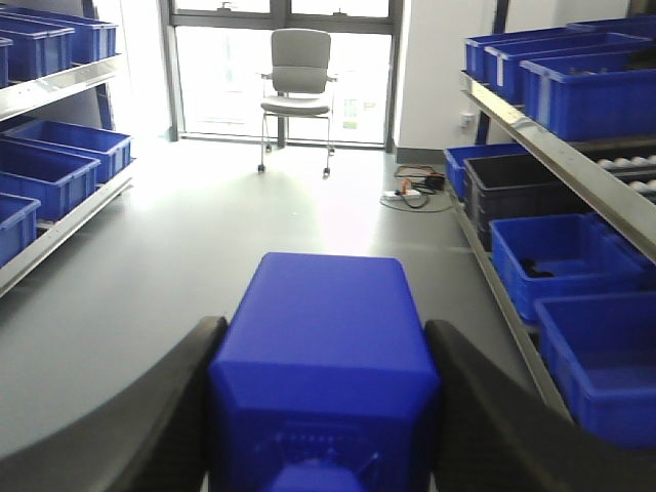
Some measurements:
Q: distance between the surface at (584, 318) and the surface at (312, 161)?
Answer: roughly 2.53 m
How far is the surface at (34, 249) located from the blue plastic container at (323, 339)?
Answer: roughly 2.14 m
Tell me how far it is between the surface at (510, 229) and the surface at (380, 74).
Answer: roughly 2.34 m
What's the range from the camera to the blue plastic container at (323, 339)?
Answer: roughly 0.10 m
